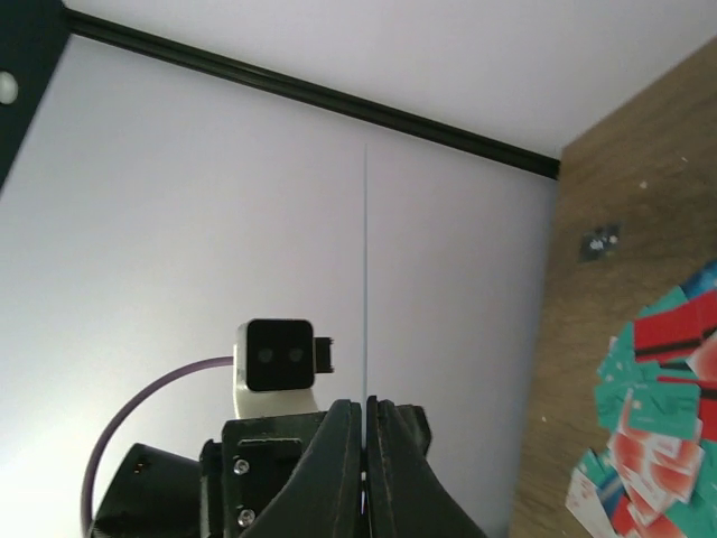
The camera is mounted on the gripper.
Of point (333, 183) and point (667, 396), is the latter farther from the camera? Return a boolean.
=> False
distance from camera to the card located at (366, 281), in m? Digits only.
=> 0.792
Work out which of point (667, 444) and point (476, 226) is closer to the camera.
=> point (667, 444)
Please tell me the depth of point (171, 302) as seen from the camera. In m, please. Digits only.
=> 0.731
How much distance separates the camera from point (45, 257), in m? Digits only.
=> 0.712
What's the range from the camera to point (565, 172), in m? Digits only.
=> 0.801
